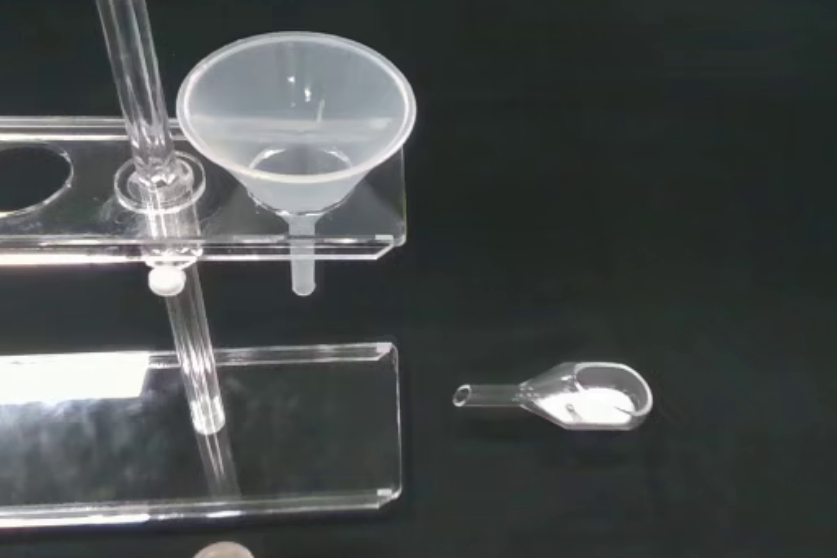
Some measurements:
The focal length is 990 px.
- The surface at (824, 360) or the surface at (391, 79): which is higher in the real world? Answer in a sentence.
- The one that's higher is the surface at (391, 79).
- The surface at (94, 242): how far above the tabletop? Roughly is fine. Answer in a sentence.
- The surface at (94, 242) is 176 mm above the tabletop.
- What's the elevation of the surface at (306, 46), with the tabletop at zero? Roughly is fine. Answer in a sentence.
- The surface at (306, 46) is 216 mm above the tabletop.
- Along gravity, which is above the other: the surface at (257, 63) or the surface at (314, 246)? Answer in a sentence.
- The one that's higher is the surface at (257, 63).
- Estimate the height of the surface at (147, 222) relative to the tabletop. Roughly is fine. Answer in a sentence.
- Measured up from the tabletop, the surface at (147, 222) is at 178 mm.
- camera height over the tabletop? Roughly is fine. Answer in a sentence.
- The lens's height over the tabletop is 456 mm.
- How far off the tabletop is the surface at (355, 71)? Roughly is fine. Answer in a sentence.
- Measured up from the tabletop, the surface at (355, 71) is at 210 mm.
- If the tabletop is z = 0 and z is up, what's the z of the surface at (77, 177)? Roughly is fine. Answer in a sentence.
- The surface at (77, 177) is 178 mm above the tabletop.
